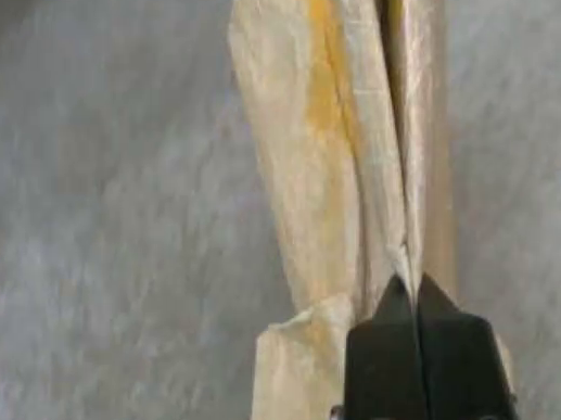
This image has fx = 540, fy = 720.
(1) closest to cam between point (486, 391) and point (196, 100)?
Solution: Point (486, 391).
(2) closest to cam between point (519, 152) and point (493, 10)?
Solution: Point (519, 152).
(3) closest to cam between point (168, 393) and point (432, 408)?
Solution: Point (432, 408).
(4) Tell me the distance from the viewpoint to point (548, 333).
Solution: 8.5 inches.
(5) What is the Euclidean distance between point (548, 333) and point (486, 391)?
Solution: 5.3 inches.
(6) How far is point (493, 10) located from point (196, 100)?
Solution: 6.8 inches.
